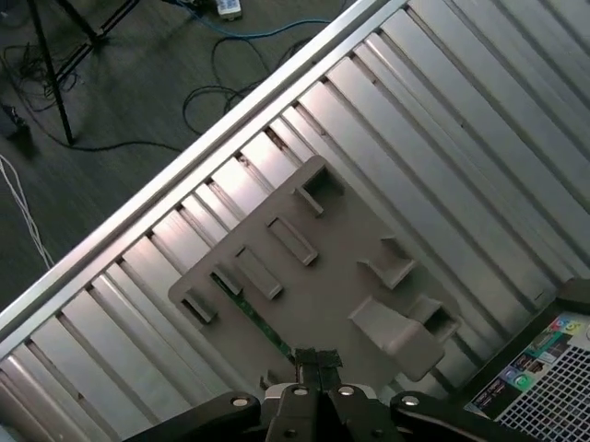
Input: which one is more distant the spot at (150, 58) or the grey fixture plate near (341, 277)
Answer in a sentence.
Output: Of the spot at (150, 58) and the grey fixture plate near (341, 277), the more remote from the camera is the spot at (150, 58).
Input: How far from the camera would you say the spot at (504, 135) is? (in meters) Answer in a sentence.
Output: The estimated depth of the spot at (504, 135) from the camera is 0.383 meters.
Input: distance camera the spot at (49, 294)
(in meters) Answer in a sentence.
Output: The spot at (49, 294) lies at roughly 0.361 meters from the camera.
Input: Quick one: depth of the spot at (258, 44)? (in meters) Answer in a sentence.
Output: The spot at (258, 44) lies at roughly 1.243 meters from the camera.
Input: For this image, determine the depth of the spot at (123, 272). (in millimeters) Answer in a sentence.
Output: Seen from the camera, the spot at (123, 272) lies at a depth of 365 millimeters.
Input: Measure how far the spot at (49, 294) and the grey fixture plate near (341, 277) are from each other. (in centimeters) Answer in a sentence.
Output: The real-world distance between the spot at (49, 294) and the grey fixture plate near (341, 277) is approximately 29.2 centimeters.
